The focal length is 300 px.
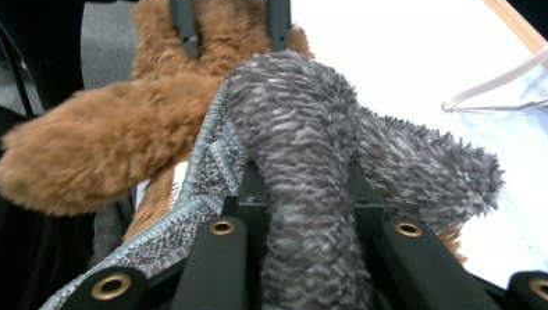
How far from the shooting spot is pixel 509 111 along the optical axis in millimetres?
353

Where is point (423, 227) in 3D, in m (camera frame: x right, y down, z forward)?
(0.035, 0.017, 0.072)

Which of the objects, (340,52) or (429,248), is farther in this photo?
(340,52)

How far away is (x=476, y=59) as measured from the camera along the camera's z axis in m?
0.404

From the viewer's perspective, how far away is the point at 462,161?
0.318ft

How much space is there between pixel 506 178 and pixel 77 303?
357mm

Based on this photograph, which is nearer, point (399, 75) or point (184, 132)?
point (184, 132)

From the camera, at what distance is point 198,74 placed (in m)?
0.168

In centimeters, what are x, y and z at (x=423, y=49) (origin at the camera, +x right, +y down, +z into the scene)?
(19.6, -13.8, 39.9)

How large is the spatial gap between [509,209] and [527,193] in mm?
32

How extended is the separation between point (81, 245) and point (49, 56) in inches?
10.60

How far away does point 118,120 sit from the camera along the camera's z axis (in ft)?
0.415

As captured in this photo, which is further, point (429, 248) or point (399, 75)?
point (399, 75)

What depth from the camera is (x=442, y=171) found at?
3.80 inches

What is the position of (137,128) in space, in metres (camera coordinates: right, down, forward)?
(-0.060, -0.012, 0.131)

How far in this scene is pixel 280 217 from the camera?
0.072 m

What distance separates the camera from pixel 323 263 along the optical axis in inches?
2.56

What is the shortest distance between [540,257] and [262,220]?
29.3cm

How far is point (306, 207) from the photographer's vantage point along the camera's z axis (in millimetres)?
72

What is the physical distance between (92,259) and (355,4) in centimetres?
45.7

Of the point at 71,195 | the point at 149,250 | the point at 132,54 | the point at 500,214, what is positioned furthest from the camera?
the point at 132,54

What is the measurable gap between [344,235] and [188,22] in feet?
0.520

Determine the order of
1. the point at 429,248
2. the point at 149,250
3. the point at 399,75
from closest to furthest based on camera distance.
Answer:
the point at 429,248 < the point at 149,250 < the point at 399,75
